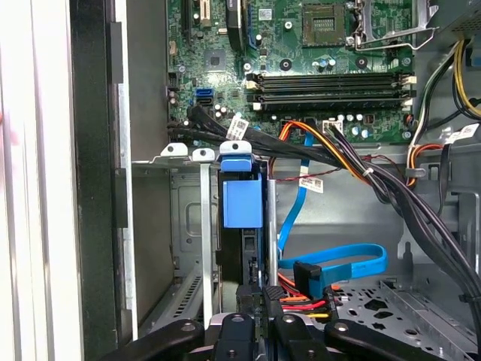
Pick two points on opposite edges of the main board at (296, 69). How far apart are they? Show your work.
True span ≈ 24.0 cm
Endpoints: (169, 67), (412, 72)
Span in pixels = √((412 - 169)² + (72 - 67)²) = 243 px
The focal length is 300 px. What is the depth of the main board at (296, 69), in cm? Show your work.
Depth = focal length × true span / span in pixels = 300 × 24.0 / 243 = 29.6 cm
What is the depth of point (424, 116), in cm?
29.0
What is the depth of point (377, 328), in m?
0.23
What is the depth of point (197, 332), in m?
0.10
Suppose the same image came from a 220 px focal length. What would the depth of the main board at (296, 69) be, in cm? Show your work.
Depth = focal length × true span / span in pixels = 220 × 24.0 / 243 = 21.7 cm
